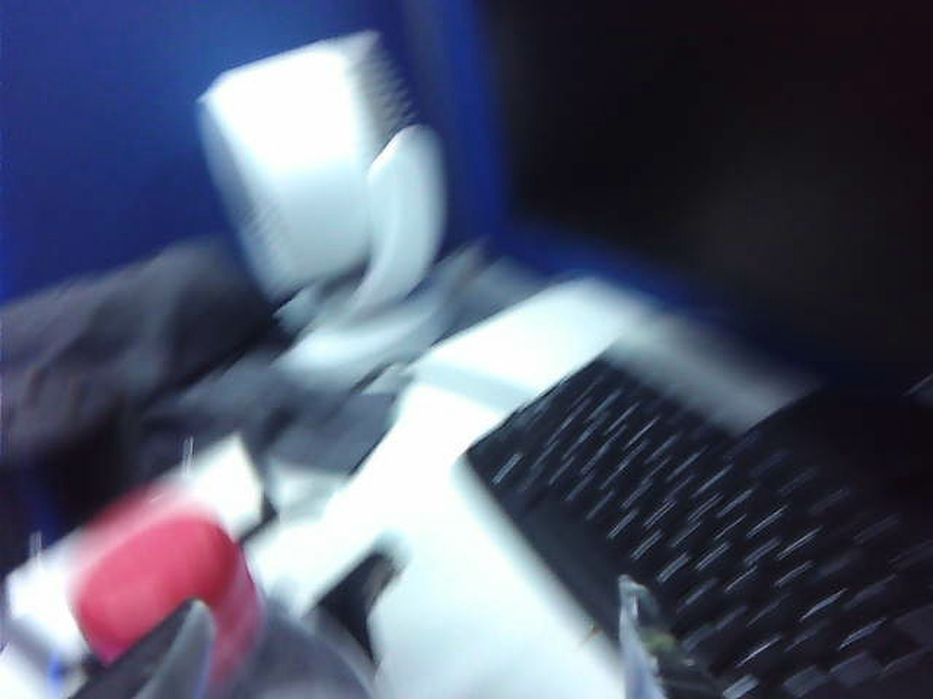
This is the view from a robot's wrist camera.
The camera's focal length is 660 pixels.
**Tell me how much farther the gripper must advance to line up with the round red disc at (159, 589).
[a] 4.4 centimeters [b] 2.1 centimeters**
b

**Is the gripper currently to the right of the round red disc at (159, 589), so that it must move left?
[a] No [b] Yes**
b

